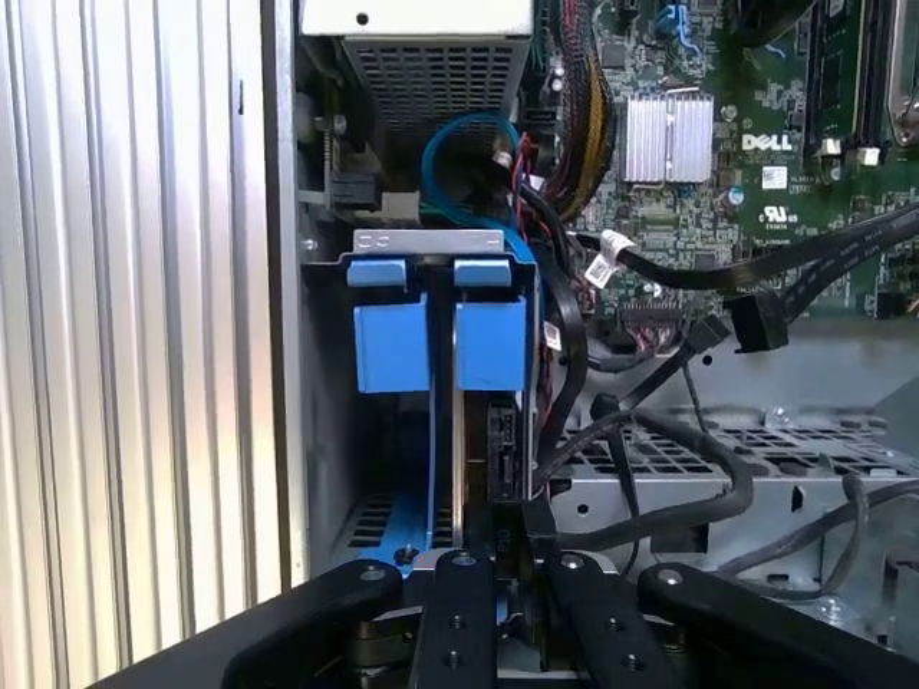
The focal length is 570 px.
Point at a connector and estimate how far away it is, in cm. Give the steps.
Position in the image: (757, 315)
Opposite edges: (751, 293), (765, 350)
Size in pixels = √((765 - 751)² + (350 - 293)²) = 59 px
Physical size ≈ 1.4 cm
Distance from the camera = focal length × physical size / size in pixels = 570 × 1.4 / 59 = 13.5 cm
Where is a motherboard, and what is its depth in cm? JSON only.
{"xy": [809, 161], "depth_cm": 29.4}
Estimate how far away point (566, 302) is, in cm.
20.2
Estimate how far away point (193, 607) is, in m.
0.340
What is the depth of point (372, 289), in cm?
16.8
